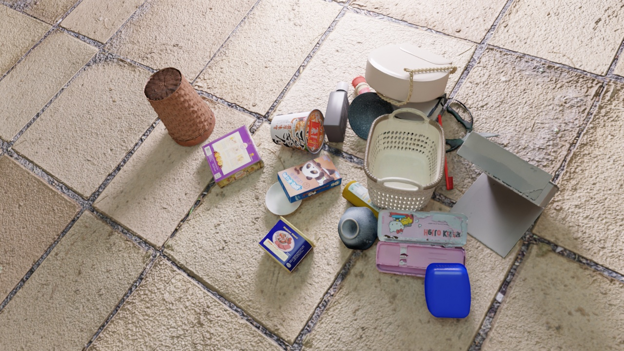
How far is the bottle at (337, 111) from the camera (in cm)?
126.7
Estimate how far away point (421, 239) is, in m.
1.012
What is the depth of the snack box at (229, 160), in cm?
130.1
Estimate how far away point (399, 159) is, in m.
1.008
